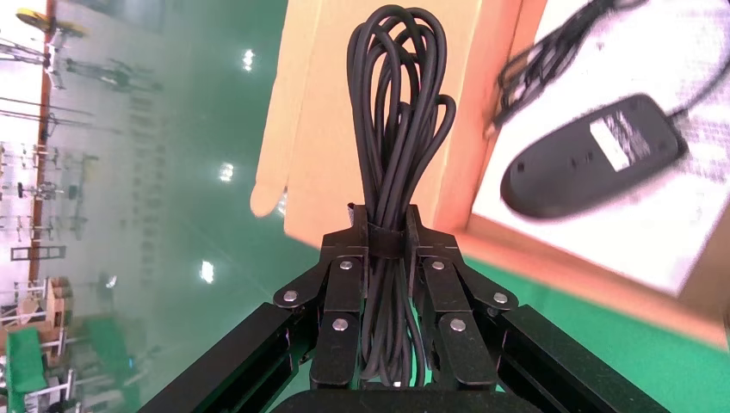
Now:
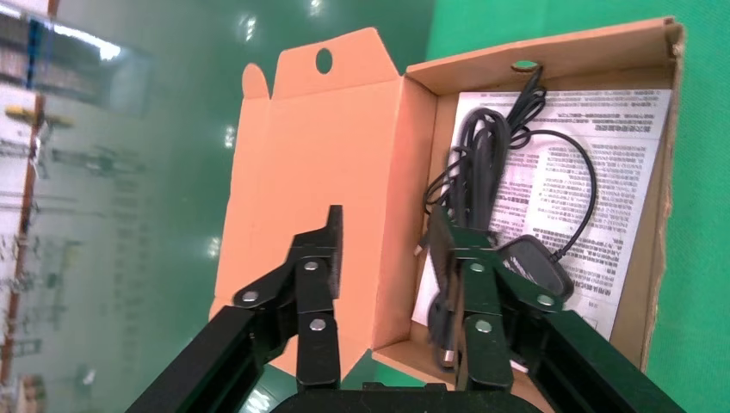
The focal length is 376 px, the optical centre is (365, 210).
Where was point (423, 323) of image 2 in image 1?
[482, 215]
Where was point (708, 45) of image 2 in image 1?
out of view
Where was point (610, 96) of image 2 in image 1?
out of view
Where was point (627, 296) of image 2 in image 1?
out of view
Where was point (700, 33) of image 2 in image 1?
out of view
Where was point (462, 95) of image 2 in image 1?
out of view
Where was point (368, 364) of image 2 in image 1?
hidden
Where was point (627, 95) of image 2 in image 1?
out of view
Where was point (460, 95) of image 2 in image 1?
out of view
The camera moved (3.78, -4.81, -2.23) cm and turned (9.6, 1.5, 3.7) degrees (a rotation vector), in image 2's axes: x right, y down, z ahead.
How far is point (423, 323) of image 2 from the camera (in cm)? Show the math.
In image 1: (482, 215)
Lens distortion: small
With the camera's turn undone = (482, 215) rotated by (-9.6, -1.5, -3.7) degrees = (475, 271)
Disparity in x = 475 − 423 = 52 px
Pixels from centre = 475 − 365 = 110 px
Depth = (focal length × move right − pixels from centre × move ahead) / disparity = (376 × 3.78 − 110 × (-2.23)) / 52 = (1421.28 − (-245.3)) / 52 = 1666.58 / 52 = 32.0 cm
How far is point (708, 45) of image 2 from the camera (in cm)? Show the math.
In image 1: out of view, so can't triangulate
Estimated depth ≈ 21.0 cm
